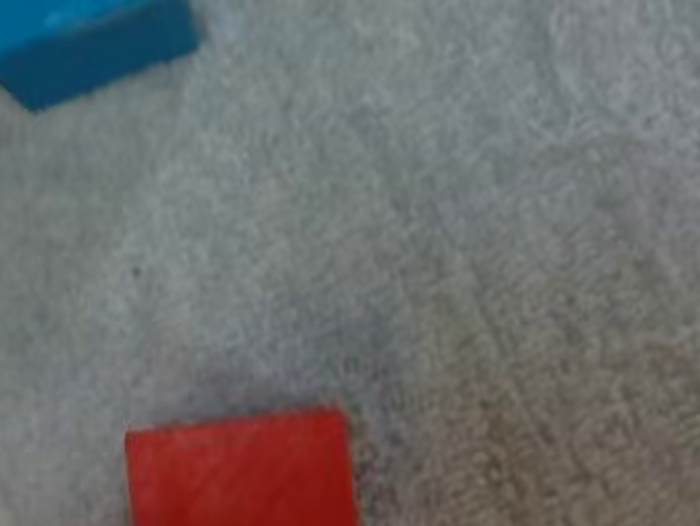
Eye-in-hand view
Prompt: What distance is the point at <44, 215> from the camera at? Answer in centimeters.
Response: Looks like 26.3 cm.

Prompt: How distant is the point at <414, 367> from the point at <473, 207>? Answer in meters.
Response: Roughly 0.036 m in a straight line.

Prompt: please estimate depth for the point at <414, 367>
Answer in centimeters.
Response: Its depth is about 26.1 cm.

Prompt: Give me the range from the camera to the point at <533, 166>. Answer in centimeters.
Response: Roughly 26.7 cm.

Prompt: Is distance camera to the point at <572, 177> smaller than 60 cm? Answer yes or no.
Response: Yes.

